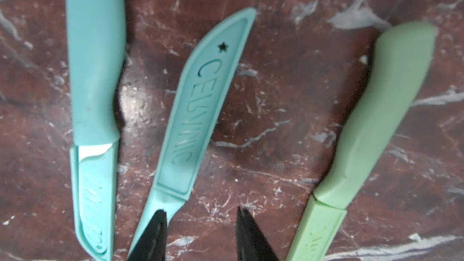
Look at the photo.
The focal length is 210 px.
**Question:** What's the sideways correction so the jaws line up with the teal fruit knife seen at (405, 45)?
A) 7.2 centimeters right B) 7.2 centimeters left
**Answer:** A) 7.2 centimeters right

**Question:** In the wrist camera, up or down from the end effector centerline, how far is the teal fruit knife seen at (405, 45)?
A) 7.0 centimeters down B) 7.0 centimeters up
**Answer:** B) 7.0 centimeters up

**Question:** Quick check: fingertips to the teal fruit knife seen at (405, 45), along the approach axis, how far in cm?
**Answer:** 1.3 centimeters

